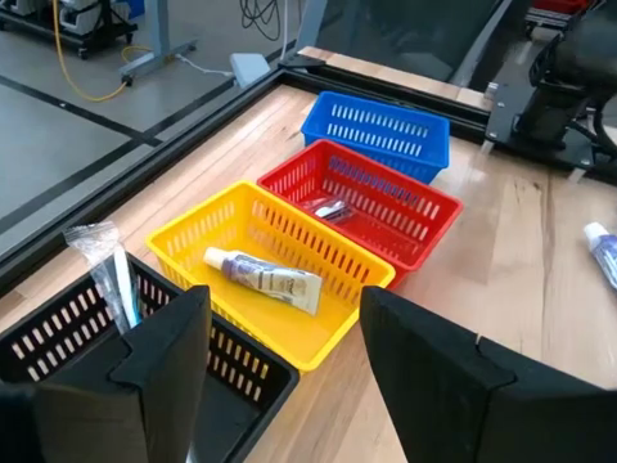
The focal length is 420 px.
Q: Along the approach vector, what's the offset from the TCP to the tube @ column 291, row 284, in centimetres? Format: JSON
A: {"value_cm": 19.5}
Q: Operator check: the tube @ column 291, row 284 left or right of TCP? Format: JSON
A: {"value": "right"}
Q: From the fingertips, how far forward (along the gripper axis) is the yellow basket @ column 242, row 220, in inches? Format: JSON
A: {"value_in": 10.3}
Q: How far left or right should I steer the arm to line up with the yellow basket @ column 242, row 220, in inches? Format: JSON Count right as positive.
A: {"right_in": -0.7}
